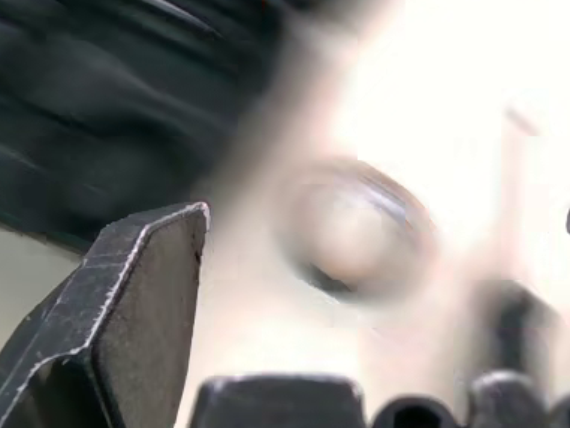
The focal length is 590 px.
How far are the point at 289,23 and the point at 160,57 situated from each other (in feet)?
0.17

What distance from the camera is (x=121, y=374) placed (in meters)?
0.07

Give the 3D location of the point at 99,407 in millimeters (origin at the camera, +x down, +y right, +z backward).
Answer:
(20, -19, -64)

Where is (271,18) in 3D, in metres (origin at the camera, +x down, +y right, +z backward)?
(-0.077, -0.005, -0.231)

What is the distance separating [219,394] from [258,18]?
7.76 inches

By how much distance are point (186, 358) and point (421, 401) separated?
0.04m

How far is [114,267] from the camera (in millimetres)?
72

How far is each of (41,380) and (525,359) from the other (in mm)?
146

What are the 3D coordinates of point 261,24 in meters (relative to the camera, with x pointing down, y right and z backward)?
(-0.074, -0.009, -0.229)

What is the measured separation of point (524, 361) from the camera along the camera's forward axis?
167mm

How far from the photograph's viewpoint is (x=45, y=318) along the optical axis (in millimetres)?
66

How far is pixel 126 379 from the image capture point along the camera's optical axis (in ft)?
0.22

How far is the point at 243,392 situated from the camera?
0.180ft

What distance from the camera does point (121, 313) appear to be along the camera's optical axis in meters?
0.07

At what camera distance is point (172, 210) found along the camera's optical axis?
92mm

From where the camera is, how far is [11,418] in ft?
0.19

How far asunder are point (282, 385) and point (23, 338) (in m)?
0.03

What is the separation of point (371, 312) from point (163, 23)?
0.428ft
